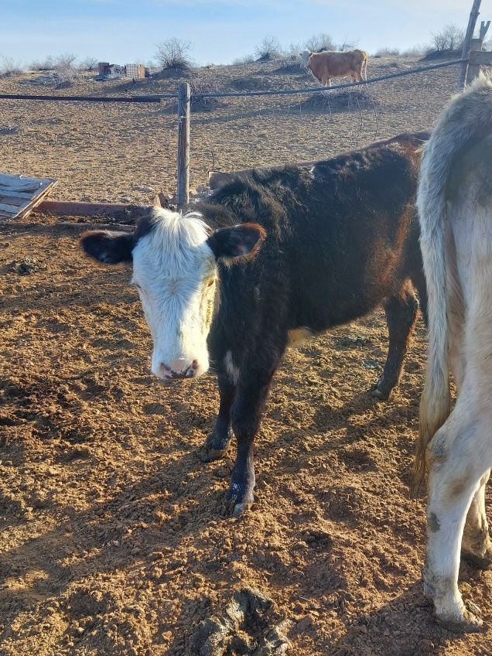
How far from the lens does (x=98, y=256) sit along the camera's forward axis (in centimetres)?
310

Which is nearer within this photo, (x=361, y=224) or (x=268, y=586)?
(x=268, y=586)

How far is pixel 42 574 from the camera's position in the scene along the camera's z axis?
9.19 ft

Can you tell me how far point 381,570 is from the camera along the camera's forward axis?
2.70 m

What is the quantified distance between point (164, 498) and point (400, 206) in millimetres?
2512

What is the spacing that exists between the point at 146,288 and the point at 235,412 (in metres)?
0.95

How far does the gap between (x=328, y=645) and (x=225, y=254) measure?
1913 millimetres

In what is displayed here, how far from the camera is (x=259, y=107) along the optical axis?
20361mm

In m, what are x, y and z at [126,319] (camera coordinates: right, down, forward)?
(-1.19, -0.08, 5.64)

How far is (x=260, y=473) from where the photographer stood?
11.5 ft

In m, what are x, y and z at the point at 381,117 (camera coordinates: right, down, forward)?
(4.17, -6.46, 16.96)

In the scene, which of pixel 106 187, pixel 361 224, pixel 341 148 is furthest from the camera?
pixel 341 148

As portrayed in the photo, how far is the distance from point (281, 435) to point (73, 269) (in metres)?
4.10

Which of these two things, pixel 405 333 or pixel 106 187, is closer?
pixel 405 333

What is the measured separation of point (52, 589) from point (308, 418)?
202cm

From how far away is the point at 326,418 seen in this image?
4043 millimetres

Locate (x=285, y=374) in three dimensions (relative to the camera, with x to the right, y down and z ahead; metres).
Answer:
(0.34, 0.39, 4.67)

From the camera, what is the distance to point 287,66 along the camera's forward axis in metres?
28.9

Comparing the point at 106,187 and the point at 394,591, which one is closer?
the point at 394,591

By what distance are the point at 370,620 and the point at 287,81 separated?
978 inches

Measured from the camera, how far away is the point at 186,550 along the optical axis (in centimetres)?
290

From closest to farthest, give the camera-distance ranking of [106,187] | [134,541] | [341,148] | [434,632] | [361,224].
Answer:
[434,632]
[134,541]
[361,224]
[106,187]
[341,148]

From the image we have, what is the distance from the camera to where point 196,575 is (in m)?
2.73
